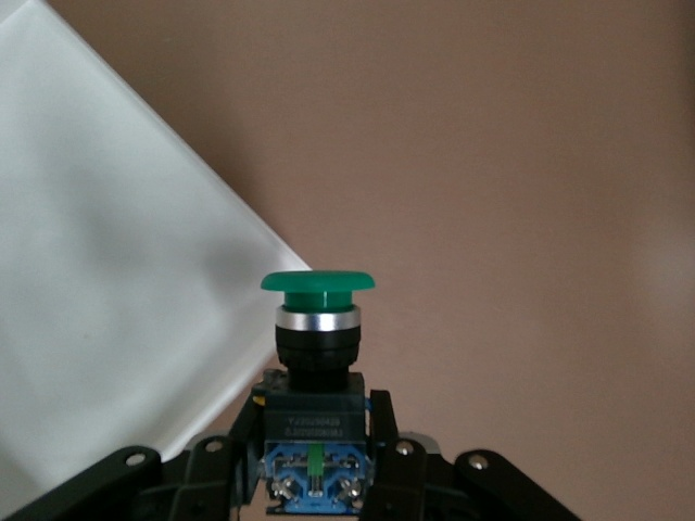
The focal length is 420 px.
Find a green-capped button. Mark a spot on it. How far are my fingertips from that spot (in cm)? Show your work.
Where the fingertips would meet: pixel (322, 415), depth ≈ 16.4 cm
Green-capped button: pixel (312, 292), depth ≈ 13.5 cm
Ahead = object depth - fingertip depth = 13.5 - 16.4 = -2.9 cm
Right of the fingertips ≈ -0.1 cm
Down from the fingertips ≈ -5.0 cm
Total distance = sqrt(ahead^2 + right^2 + down^2) = sqrt((-2.9)^2 + (-0.1)^2 + (-5.0)^2) = 5.8 cm
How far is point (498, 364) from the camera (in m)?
0.384
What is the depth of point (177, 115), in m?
0.336
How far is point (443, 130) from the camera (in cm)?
36.5
